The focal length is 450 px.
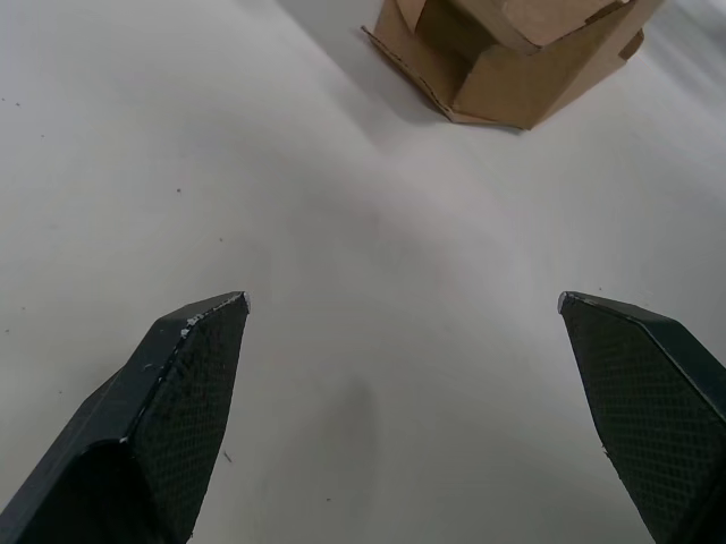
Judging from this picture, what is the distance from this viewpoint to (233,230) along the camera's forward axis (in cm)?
13.2

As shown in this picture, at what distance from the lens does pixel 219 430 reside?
8.7 centimetres

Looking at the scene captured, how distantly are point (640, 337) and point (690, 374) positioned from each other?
0.01m

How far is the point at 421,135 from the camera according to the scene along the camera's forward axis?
182 mm

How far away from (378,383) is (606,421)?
58mm

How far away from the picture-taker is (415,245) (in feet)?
0.50

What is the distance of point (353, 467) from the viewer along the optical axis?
11.0cm

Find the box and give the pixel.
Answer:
(511, 56)

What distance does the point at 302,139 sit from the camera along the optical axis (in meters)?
0.16

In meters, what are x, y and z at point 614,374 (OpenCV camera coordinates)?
(0.046, 0.019, 0.080)

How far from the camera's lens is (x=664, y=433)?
0.07 metres

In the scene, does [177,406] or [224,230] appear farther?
[224,230]

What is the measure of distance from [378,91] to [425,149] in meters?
0.03

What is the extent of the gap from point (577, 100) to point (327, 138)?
0.484 ft

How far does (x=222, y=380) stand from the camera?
87mm

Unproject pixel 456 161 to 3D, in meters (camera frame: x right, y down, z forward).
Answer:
(0.038, -0.044, 0.181)

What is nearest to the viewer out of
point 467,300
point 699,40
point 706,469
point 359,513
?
point 706,469

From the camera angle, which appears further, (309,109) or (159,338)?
(309,109)
